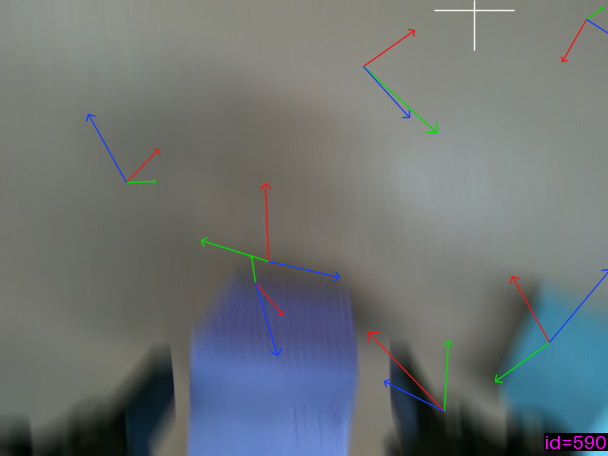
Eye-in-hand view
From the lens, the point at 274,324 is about 0.15 metres away.
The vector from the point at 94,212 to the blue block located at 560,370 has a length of 0.23 metres.
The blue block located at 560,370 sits 0.16 metres from the camera.
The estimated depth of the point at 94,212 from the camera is 0.18 metres.
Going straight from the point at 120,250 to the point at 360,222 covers 0.12 metres.
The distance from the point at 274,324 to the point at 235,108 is 0.10 metres.
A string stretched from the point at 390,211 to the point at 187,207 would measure 0.10 metres.
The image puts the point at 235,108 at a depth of 0.17 metres.
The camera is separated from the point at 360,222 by 0.17 metres.
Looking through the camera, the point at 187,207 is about 0.18 metres away.
